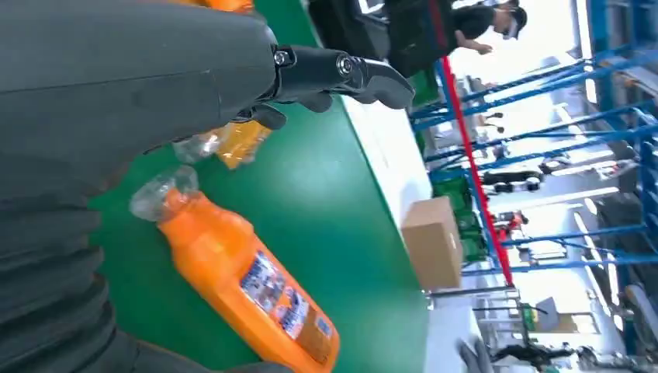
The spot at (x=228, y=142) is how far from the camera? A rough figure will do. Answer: 39 cm, roughly.
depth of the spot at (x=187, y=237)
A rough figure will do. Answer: Maybe 29 cm.
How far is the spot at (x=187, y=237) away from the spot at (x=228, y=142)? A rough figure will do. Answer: Looks like 13 cm.
